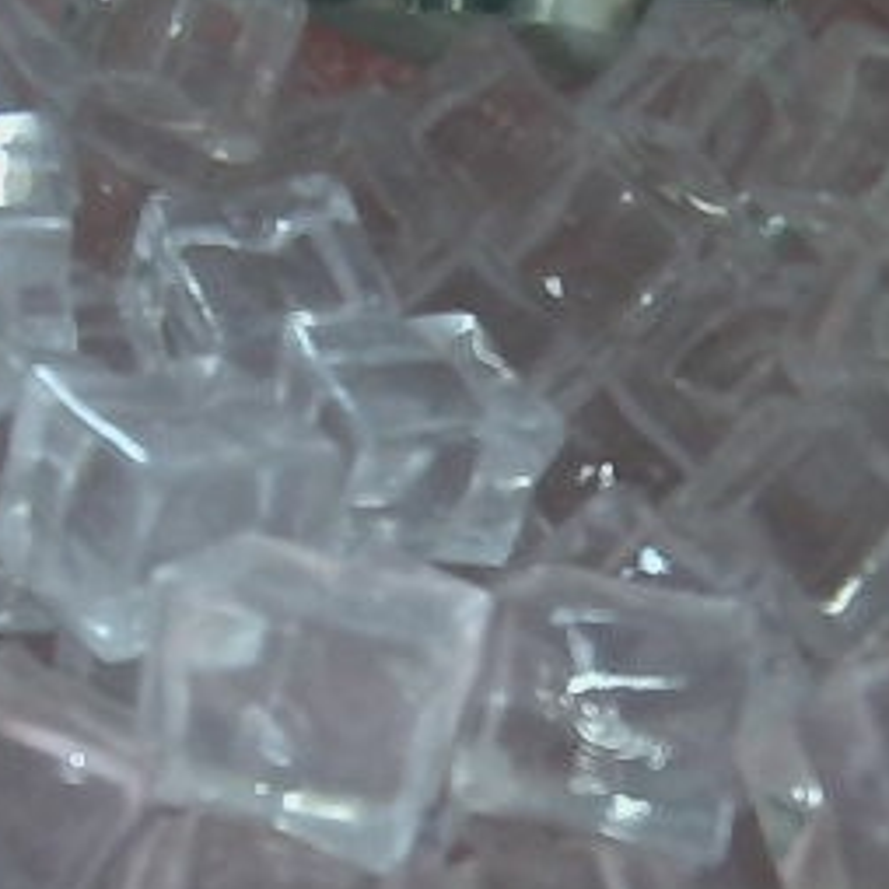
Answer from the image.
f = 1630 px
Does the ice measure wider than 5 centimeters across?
No.
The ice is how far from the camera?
About 14.6 centimeters.
